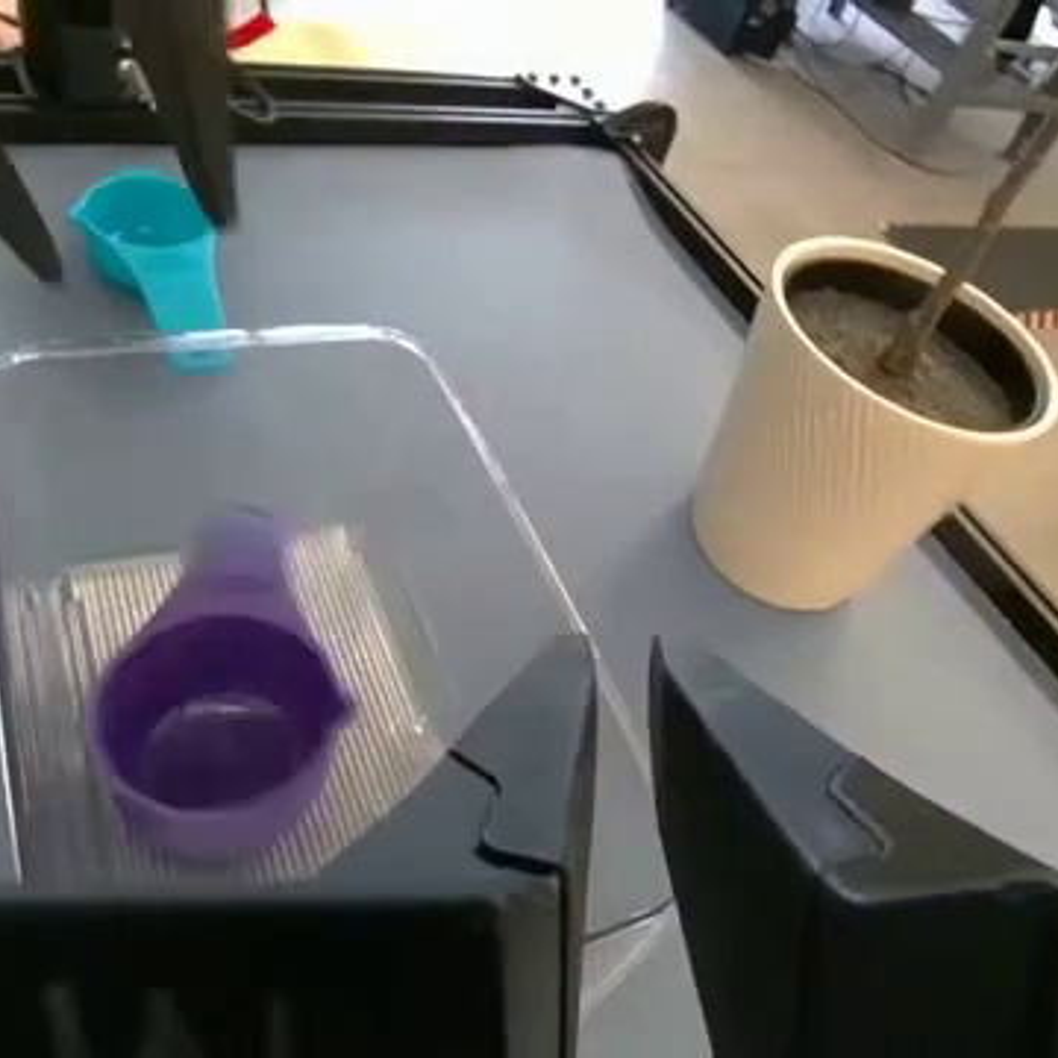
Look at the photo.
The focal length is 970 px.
**Question:** Please check if the purple measuring cup near (218, 715)'s width goes beyond 1 in. Reply YES or NO.
**Answer:** YES

**Question:** What's the range from the camera to the purple measuring cup near (218, 715)? Use inches. Just the number.
**Answer:** 13.2

